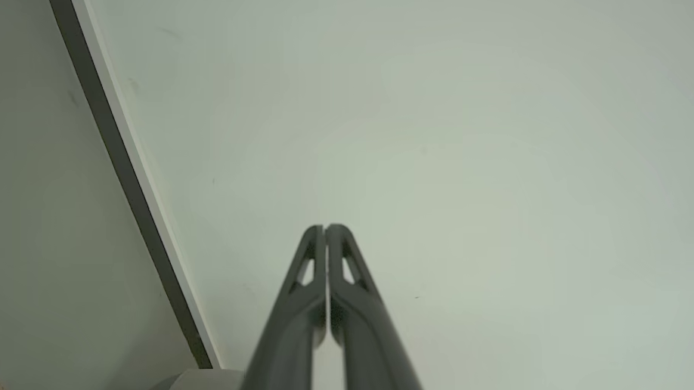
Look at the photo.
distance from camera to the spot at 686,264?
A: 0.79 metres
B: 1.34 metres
A
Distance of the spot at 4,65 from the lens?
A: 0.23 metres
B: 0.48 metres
B
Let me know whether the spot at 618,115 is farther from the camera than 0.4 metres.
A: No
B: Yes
B
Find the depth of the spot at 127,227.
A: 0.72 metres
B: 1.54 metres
A
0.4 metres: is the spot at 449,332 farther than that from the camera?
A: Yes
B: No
A
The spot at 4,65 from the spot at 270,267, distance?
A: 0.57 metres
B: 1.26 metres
A
